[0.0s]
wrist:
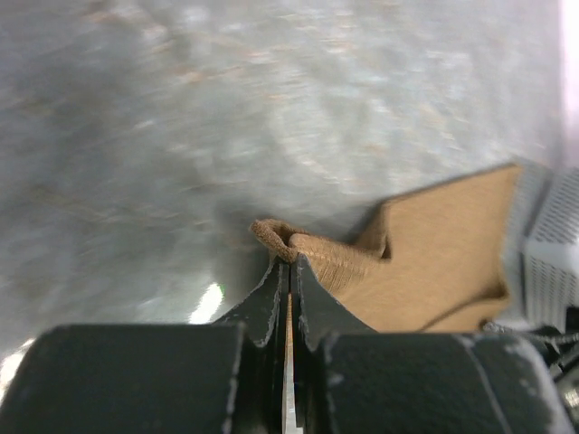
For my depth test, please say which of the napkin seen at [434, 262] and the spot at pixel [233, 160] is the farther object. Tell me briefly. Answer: The more distant is the napkin seen at [434, 262].
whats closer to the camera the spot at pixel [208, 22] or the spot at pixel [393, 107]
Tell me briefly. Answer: Looks like the spot at pixel [208, 22].
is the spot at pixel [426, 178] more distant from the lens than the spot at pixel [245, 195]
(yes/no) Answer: Yes
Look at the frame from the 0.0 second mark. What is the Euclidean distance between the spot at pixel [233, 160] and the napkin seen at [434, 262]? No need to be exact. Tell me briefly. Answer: Approximately 0.24 meters.
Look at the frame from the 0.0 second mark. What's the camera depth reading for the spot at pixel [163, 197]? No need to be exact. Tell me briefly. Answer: Close to 0.14 meters.
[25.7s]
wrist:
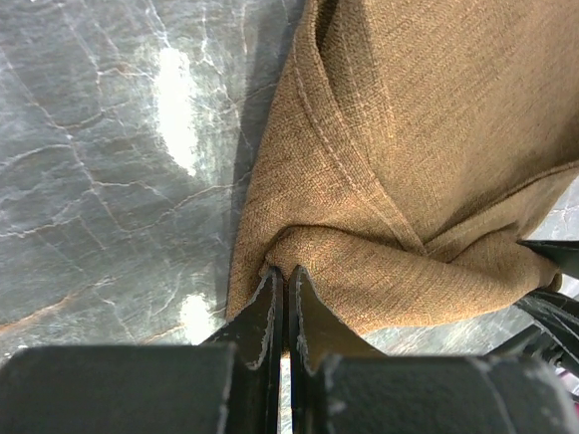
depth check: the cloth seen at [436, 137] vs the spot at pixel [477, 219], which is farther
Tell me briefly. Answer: It would be the spot at pixel [477, 219].
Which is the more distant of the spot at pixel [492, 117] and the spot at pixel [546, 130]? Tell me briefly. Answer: I think the spot at pixel [546, 130].
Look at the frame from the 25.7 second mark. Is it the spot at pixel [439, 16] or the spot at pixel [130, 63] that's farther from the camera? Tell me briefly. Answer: That would be the spot at pixel [439, 16].
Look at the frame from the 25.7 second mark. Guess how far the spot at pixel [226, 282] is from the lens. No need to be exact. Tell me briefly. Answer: Close to 0.15 meters.
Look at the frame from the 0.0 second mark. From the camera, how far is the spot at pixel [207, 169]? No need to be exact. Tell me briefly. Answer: Close to 0.15 meters.
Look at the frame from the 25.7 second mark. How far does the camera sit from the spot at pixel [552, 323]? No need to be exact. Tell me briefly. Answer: Around 0.24 meters.
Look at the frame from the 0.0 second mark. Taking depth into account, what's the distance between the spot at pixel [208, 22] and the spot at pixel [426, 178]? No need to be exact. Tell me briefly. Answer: It comes to 0.21 meters.
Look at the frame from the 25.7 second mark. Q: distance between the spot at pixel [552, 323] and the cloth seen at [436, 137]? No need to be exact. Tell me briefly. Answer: Roughly 0.15 meters in a straight line.
